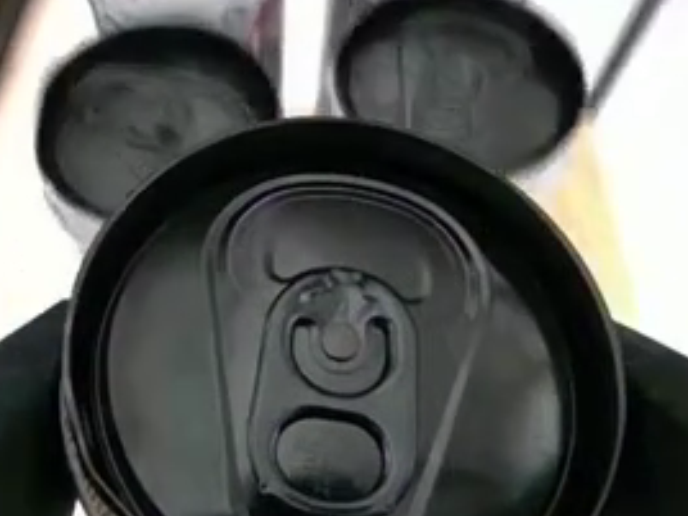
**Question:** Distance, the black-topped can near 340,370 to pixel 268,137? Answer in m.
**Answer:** ~0.027 m.

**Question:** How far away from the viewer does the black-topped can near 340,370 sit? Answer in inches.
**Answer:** ~3.4 in.

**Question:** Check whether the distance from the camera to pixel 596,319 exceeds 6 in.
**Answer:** No.

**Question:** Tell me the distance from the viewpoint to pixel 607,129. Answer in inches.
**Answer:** ~16.7 in.

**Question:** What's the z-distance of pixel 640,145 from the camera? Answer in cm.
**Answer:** ~42.3 cm.

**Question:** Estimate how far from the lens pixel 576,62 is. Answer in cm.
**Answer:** ~18.6 cm.

